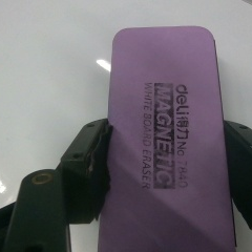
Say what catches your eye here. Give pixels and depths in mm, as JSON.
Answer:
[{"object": "purple magnetic whiteboard eraser", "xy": [166, 130], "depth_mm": 85}]

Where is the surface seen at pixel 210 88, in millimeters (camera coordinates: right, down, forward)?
(34, -15, 88)

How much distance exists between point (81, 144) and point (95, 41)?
9.6cm

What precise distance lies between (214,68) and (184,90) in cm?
1.6

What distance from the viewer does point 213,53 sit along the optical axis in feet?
0.30

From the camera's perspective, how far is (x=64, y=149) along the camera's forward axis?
0.13m

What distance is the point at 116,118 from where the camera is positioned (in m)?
0.09

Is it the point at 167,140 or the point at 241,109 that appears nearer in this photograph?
the point at 167,140

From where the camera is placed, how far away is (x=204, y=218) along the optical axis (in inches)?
2.99

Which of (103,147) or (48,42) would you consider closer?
(103,147)

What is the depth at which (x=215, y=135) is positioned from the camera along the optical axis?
0.274 feet

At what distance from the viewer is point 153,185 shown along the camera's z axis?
0.266 ft

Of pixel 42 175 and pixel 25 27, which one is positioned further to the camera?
pixel 25 27

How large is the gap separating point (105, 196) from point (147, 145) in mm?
24

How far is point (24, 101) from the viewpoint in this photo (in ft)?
0.46

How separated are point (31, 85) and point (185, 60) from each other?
9.8cm

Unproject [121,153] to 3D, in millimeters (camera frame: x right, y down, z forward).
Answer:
(-2, 10, 86)

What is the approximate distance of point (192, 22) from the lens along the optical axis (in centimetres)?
14.6
